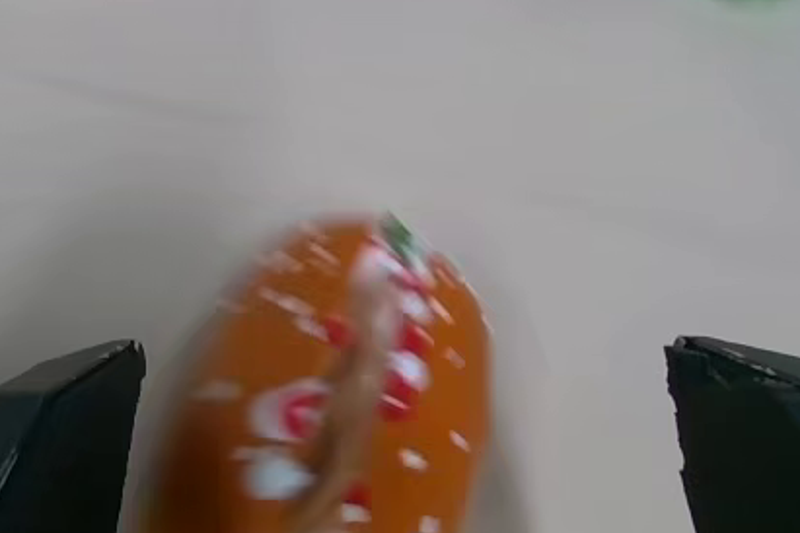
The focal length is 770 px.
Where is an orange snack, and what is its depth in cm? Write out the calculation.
Pixel: (329, 432)
Edges: (179, 408), (463, 503)
Apparent span = √((463 - 179)² + (503 - 408)²) = 299 px
Physical span ≈ 4.6 cm
Distance from the camera = focal length × physical span / apparent span = 770 × 4.6 / 299 = 11.8 cm
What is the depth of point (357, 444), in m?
0.110
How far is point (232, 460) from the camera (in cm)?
10.8
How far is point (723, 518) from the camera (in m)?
0.083
